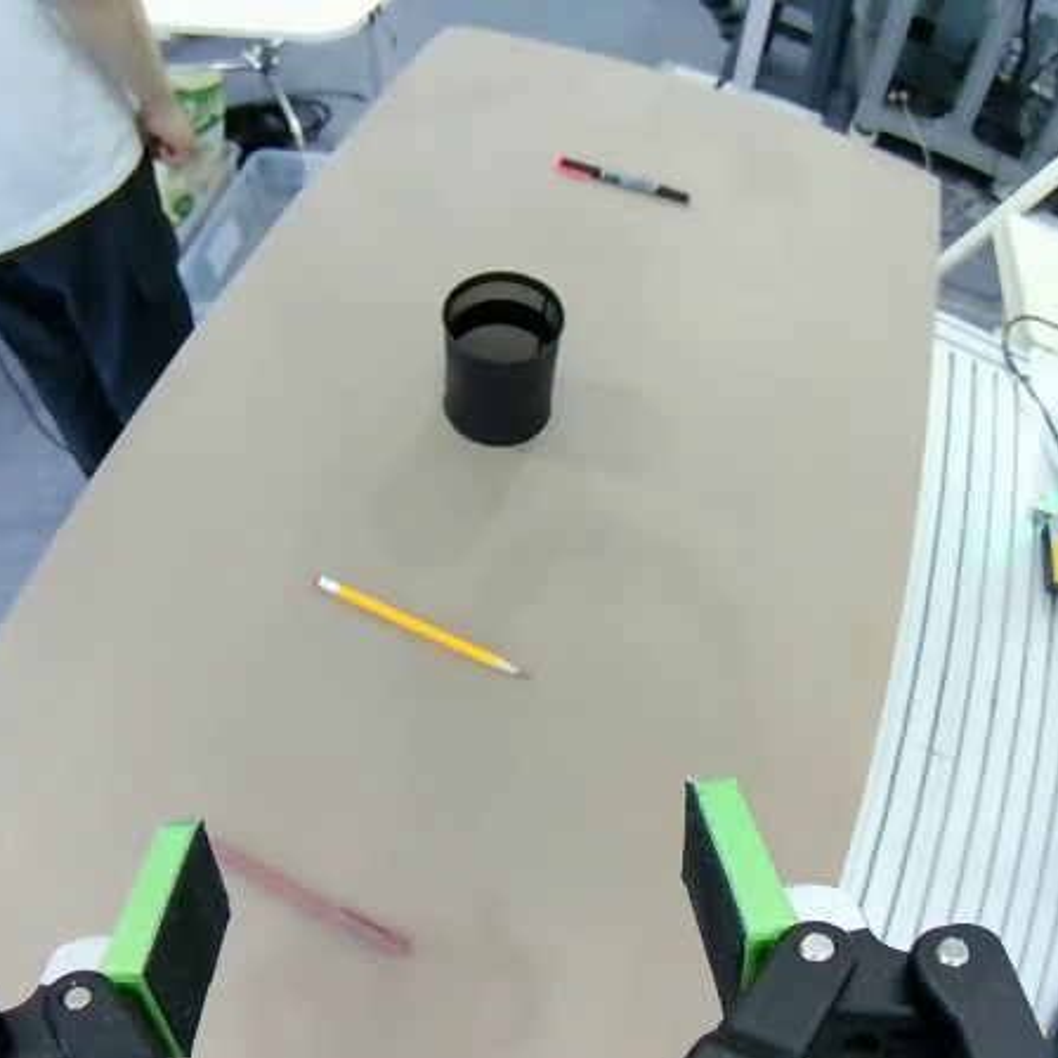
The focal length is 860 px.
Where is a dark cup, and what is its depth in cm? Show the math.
Location: (506, 319)
Edge pixels: (503, 272), (503, 445)
Size in pixels = 445 - 272 = 173 px
Physical size ≈ 12.5 cm
Depth = focal length × physical size / size in pixels = 860 × 12.5 / 173 = 62.1 cm
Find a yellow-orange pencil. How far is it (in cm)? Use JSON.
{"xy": [353, 596], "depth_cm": 57.7}
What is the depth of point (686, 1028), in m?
0.46
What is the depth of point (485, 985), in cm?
47.6
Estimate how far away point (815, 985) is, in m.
0.09
